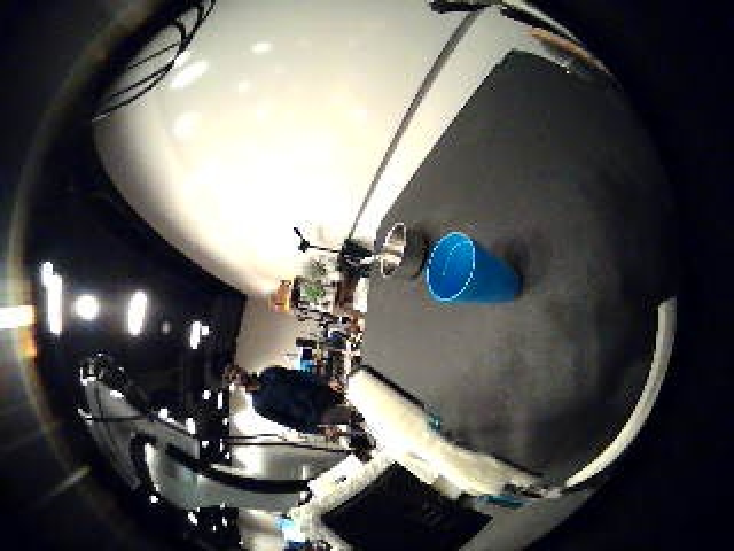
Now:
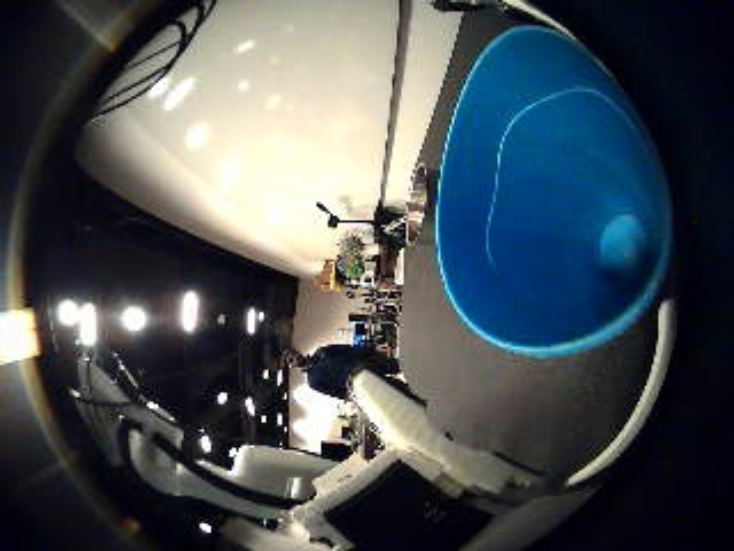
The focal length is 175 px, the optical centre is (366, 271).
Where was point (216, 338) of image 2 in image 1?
[160, 347]
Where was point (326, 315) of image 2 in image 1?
[272, 338]
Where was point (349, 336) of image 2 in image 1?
[295, 361]
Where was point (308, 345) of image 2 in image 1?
[251, 365]
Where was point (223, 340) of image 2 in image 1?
[166, 352]
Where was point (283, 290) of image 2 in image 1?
[229, 306]
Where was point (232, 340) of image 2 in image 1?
[175, 353]
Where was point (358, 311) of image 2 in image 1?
[307, 336]
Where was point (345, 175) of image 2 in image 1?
[325, 207]
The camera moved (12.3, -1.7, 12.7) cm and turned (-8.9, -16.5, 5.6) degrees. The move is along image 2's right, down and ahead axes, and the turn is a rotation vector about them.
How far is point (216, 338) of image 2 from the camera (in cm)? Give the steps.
Same point in image 1: (160, 347)
Lens distortion: too large to triangulate
Depth ≈ 286.5 cm
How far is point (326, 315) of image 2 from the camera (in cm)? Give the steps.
Same point in image 1: (272, 338)
Lens distortion: too large to triangulate
Depth ≈ 620.5 cm
